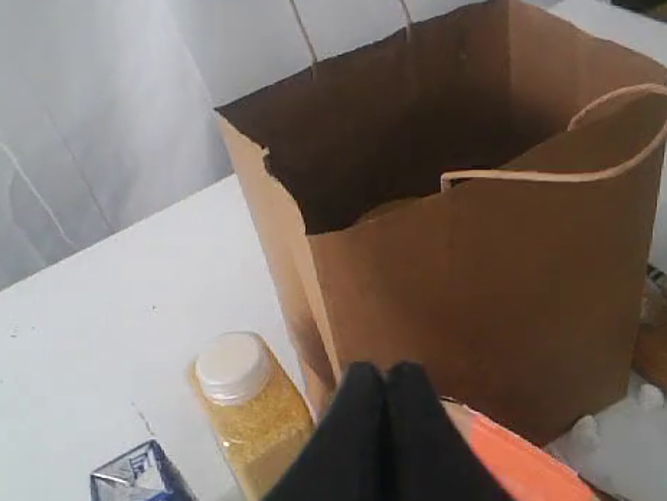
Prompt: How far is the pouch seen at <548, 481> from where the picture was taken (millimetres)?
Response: 336

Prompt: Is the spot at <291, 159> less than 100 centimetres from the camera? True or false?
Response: true

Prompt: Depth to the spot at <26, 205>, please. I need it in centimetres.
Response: 84.6

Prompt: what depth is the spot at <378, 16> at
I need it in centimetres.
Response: 91.0

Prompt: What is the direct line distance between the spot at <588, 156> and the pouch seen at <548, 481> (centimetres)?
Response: 15.8

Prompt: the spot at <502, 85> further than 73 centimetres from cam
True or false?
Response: false

